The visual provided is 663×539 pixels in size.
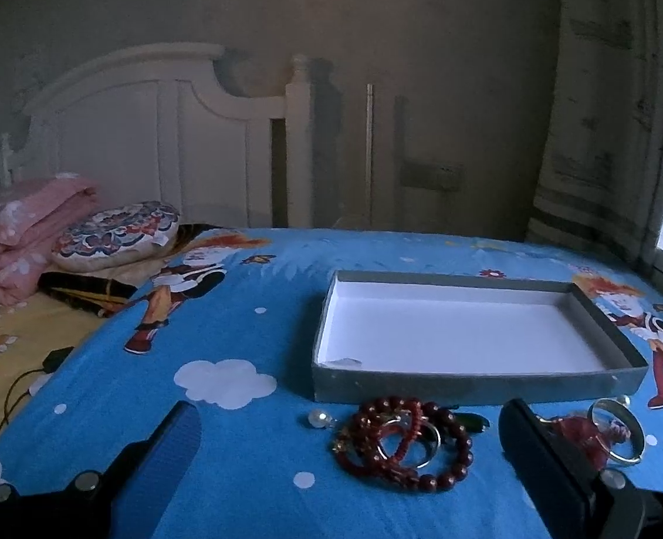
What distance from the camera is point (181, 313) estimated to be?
37.6 centimetres

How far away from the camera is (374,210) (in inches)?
43.15

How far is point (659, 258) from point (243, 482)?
72.1 cm

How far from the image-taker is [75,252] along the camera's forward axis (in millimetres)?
697

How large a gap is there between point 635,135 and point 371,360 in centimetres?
74.0

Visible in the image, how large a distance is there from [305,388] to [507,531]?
0.585 ft

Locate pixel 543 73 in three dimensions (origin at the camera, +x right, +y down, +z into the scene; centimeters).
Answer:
(63.6, -62.7, 85.8)

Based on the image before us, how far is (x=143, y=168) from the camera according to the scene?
3.591 ft

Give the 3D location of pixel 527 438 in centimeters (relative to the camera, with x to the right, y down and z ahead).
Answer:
(5.3, 4.5, 8.0)

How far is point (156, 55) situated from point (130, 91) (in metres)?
0.16

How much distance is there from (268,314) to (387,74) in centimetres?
87.8

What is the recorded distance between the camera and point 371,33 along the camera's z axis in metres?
0.91

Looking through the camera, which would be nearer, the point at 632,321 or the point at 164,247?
the point at 632,321

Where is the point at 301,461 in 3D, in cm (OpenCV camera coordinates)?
(-2.0, 11.8, 20.2)

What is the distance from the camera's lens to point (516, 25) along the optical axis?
81.8cm

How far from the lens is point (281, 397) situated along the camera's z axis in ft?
0.85

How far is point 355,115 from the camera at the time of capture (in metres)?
1.01

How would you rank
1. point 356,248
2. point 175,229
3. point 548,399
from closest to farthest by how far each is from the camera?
point 548,399
point 356,248
point 175,229

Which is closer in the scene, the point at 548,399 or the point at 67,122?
the point at 548,399

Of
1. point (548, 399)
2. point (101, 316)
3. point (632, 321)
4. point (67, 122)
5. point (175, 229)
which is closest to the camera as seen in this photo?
point (548, 399)

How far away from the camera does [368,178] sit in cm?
101.7

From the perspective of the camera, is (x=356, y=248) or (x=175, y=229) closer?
(x=356, y=248)

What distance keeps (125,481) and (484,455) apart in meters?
0.21
